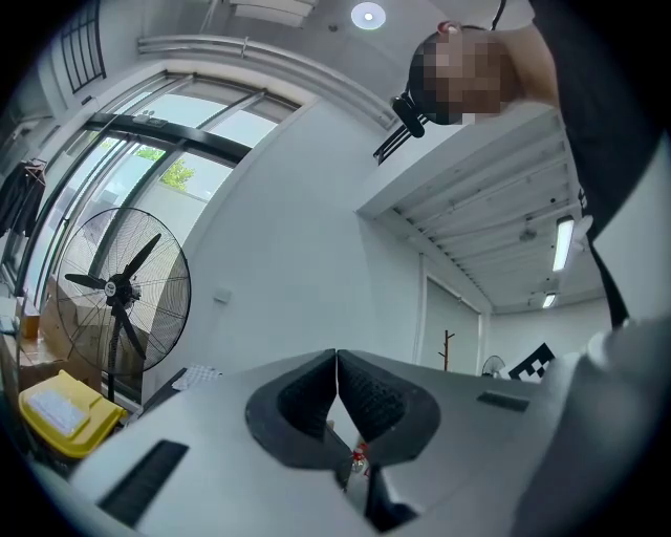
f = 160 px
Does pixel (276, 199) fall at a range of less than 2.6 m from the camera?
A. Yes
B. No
A
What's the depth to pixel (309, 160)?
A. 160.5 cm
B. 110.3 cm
A
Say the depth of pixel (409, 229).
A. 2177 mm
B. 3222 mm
A
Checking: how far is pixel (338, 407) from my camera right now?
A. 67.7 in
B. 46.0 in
B
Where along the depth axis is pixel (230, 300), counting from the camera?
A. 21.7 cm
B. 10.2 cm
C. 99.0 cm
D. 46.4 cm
C
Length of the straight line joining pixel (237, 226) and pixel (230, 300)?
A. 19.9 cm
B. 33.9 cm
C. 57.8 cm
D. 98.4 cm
C
